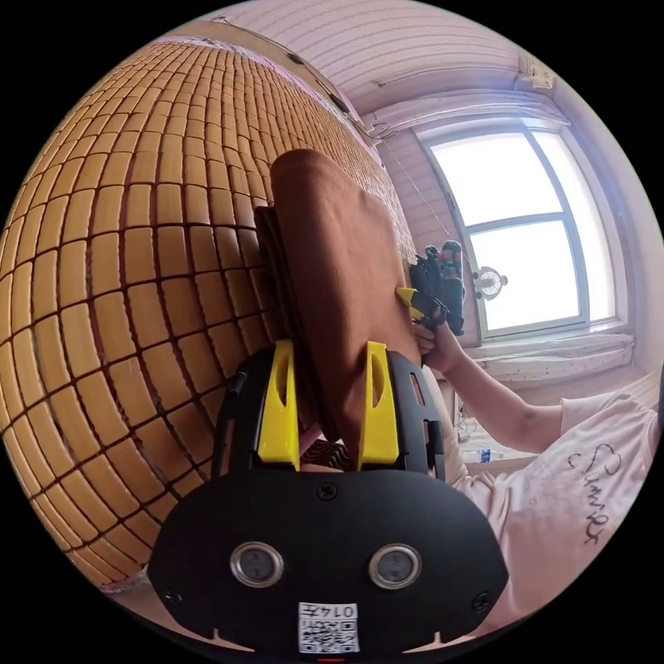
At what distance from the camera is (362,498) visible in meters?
0.044
